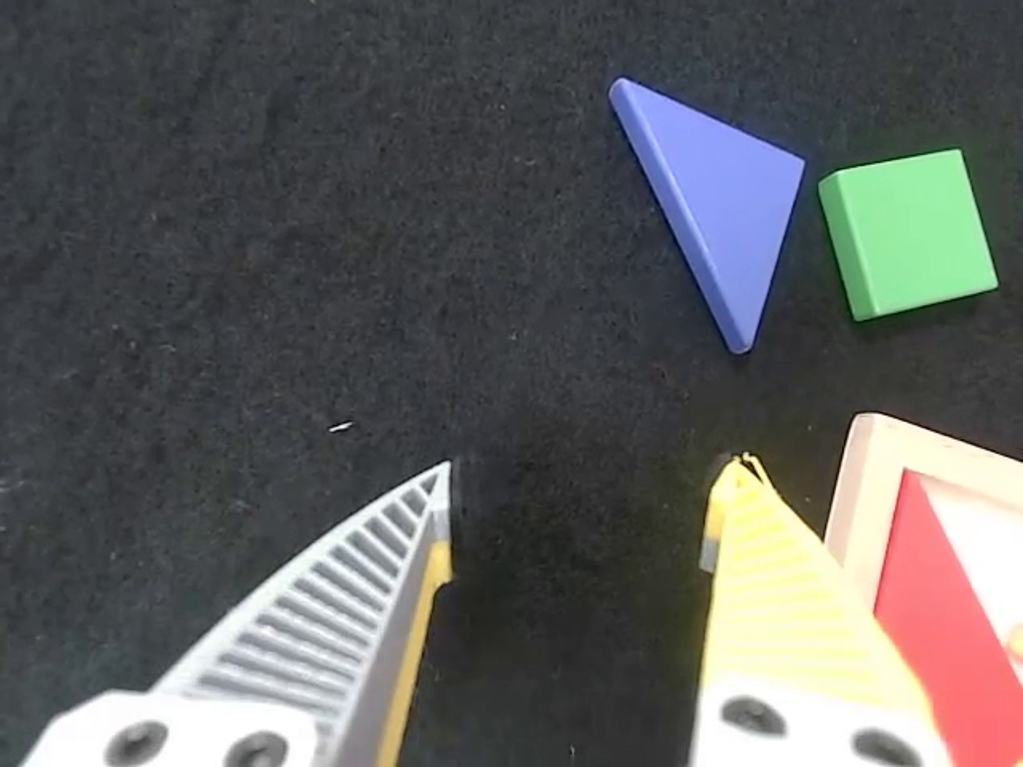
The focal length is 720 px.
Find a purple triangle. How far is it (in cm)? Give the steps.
Position in the image: (720, 210)
Endpoints: (666, 222), (802, 158)
Apparent size = √((802 - 666)² + (222 - 158)²) = 150 px
Real size ≈ 3.6 cm
Depth = focal length × real size / apparent size = 720 × 3.6 / 150 = 17.3 cm
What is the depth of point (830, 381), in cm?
16.9
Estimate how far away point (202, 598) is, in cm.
13.8
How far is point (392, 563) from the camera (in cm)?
10.6
